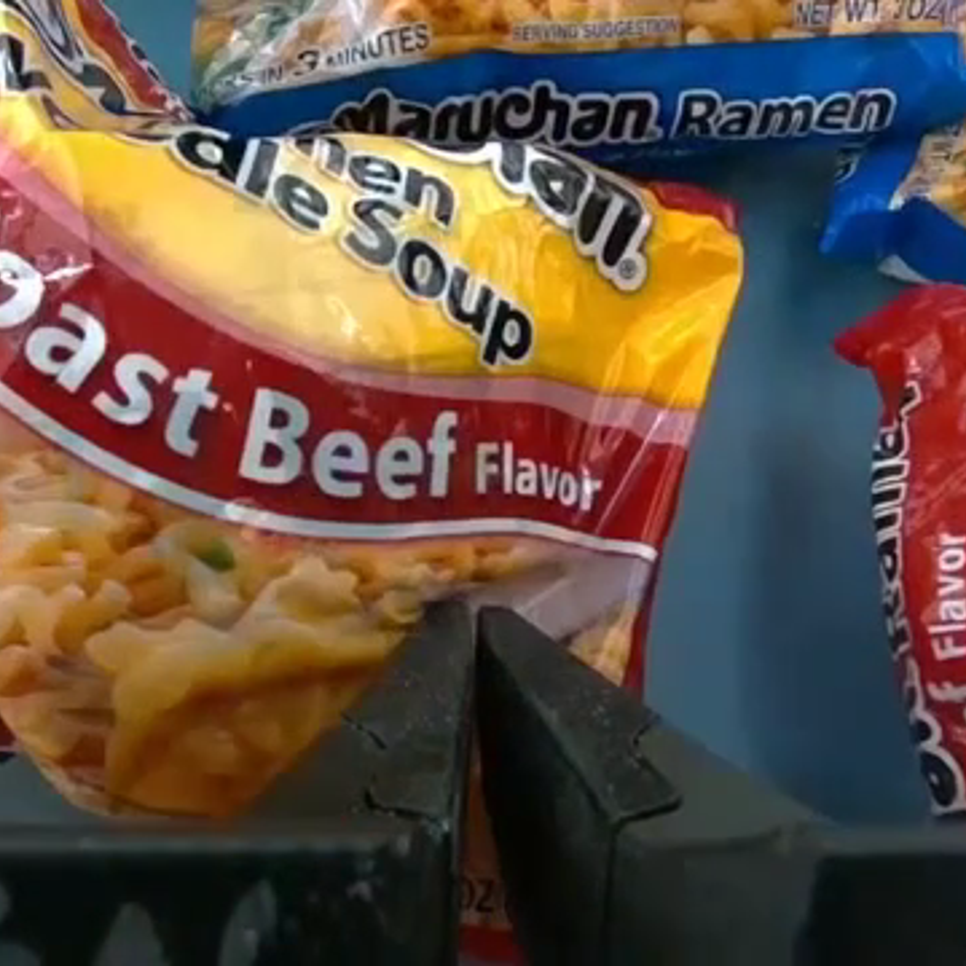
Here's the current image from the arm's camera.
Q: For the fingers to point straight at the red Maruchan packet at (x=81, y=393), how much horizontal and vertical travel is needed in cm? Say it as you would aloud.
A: Four centimetres to the left / three centimetres up.
